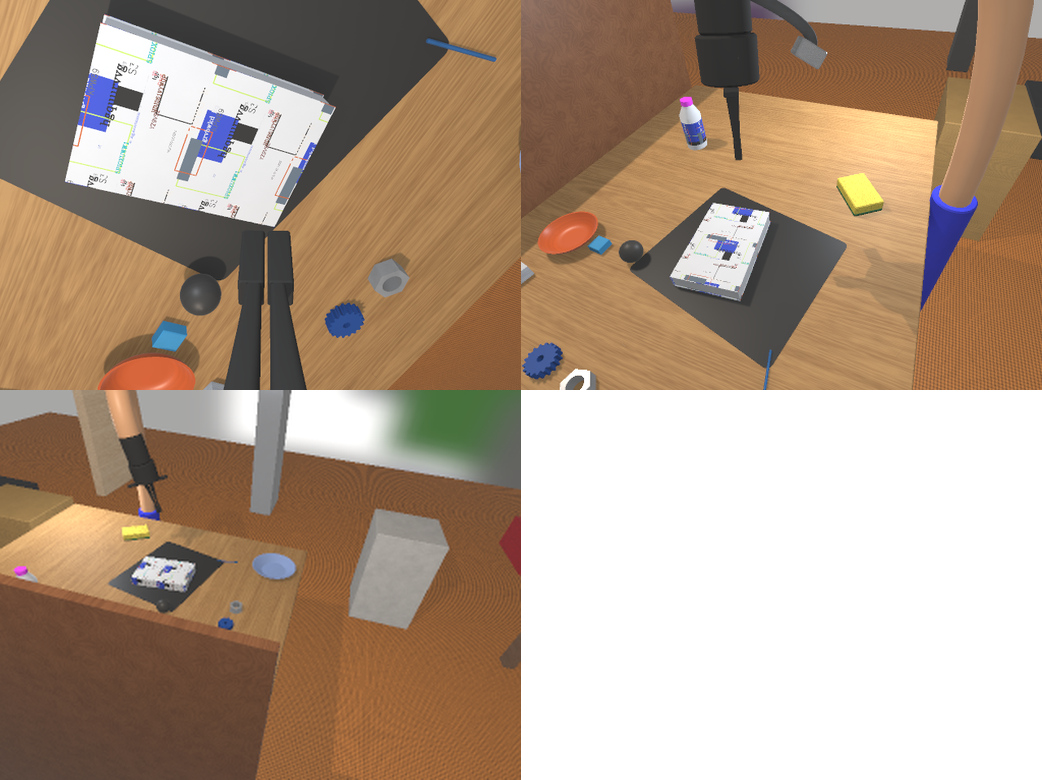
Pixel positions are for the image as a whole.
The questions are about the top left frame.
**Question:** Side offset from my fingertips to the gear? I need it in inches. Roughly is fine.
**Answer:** Right: 4 inches

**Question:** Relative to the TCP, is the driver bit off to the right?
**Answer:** Yes

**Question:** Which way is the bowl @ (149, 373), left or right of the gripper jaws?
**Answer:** Left

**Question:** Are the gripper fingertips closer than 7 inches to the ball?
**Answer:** No

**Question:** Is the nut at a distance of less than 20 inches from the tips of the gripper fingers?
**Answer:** Yes

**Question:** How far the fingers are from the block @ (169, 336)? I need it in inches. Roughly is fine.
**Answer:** Around 14 inches

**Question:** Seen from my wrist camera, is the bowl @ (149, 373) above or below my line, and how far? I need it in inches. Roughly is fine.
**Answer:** Down: 14 inches

